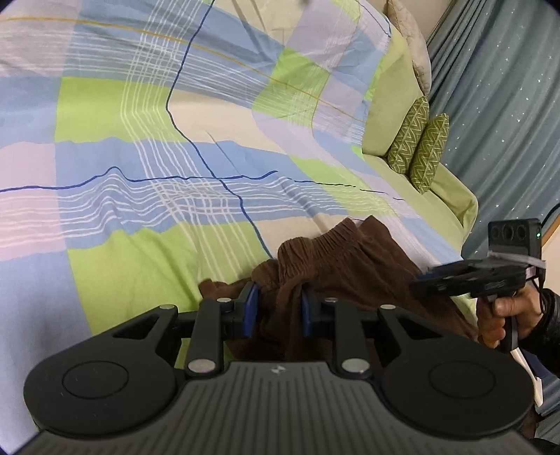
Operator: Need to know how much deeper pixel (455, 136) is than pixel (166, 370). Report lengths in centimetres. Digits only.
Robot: 116.4
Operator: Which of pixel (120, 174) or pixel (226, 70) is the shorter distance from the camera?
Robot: pixel (120, 174)
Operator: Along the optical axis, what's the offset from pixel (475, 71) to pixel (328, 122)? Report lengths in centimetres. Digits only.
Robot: -41.9
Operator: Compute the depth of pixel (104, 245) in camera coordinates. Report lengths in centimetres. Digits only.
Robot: 13.3
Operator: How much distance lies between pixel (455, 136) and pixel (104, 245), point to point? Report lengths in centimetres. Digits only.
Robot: 166.8
